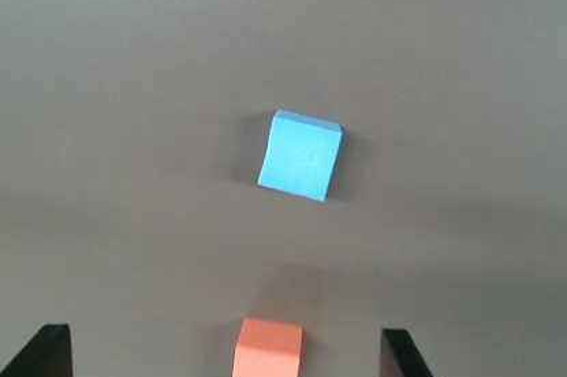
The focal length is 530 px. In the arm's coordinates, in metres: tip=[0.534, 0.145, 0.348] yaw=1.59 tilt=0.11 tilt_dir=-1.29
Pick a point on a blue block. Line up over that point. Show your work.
Blue block: at (303, 142)
Where the gripper would land: (286, 168)
Error right in the image: about 0.015 m
Error up in the image: about 0.022 m
Image right, in the arm's axes = (cos(yaw), sin(yaw)) = (cos(1.59), sin(1.59)) = (-0.019, 1.000)
Image up, in the arm's axes = (-sin(yaw), cos(yaw)) = (-1.000, -0.019)
Move = error right * image right + error up * image up = 0.015 * (-0.019, 1.000) + 0.022 * (-1.000, -0.019) = (-0.022, 0.015) m
Target = tip + move = (0.534, 0.145) + (-0.022, 0.015) = (0.512, 0.160) m
Length of the move = sqrt((-0.022)^2 + 0.015^2) = 0.027 m
Lined up already (within 0.02 m)? 0.027 >= 0.02, so no
